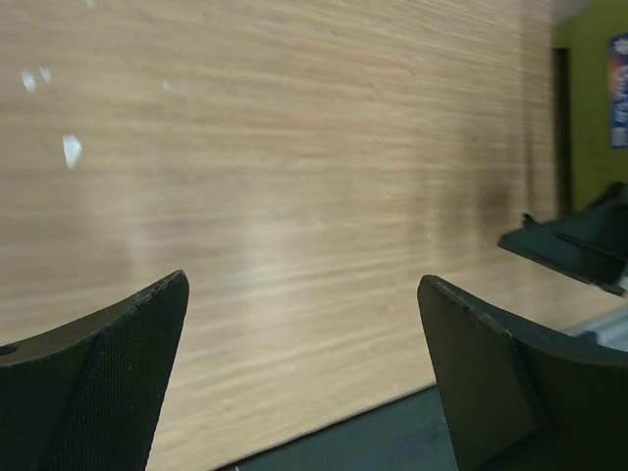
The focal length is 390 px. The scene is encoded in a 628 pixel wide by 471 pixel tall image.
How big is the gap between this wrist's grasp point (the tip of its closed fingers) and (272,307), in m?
0.14

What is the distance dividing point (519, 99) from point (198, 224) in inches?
14.51

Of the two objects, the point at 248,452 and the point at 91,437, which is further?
the point at 248,452

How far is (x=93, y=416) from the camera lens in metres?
0.08

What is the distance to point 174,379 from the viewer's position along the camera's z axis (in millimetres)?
256

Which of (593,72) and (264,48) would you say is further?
(593,72)

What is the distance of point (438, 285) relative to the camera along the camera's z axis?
0.13m

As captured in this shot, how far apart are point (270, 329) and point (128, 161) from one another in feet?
0.49

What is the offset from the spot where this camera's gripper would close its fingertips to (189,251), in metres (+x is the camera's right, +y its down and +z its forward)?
(-0.081, -0.009, 0.110)

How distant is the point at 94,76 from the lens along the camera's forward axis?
0.755 feet

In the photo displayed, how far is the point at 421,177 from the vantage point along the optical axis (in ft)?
1.16

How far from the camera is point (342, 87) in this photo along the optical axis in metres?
0.31

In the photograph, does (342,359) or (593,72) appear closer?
(342,359)

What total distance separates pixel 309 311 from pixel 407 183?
0.473 feet

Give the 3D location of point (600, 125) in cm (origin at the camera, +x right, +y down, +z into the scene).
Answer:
(32.6, -12.9, 43.6)

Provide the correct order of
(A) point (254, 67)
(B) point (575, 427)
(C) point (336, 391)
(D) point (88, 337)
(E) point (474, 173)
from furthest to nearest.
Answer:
(E) point (474, 173) > (C) point (336, 391) > (A) point (254, 67) > (D) point (88, 337) > (B) point (575, 427)

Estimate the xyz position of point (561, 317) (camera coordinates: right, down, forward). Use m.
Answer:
(0.300, 0.097, 0.463)

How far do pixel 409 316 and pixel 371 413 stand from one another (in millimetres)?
91

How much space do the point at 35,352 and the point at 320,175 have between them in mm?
245

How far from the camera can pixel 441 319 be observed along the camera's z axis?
0.13 meters

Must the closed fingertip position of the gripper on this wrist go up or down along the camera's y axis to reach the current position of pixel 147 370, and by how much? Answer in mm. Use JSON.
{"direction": "down", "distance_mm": 21}

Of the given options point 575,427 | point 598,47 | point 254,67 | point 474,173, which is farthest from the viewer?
point 598,47

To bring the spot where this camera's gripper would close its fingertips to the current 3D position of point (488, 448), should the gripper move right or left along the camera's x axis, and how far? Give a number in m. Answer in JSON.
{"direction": "right", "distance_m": 0.047}

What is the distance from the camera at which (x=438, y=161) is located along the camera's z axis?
1.189 feet

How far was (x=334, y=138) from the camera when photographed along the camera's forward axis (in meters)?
0.31

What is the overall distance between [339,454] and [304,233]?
0.19 m

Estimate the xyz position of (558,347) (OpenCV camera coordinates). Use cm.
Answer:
(4.9, 2.2, 7.7)
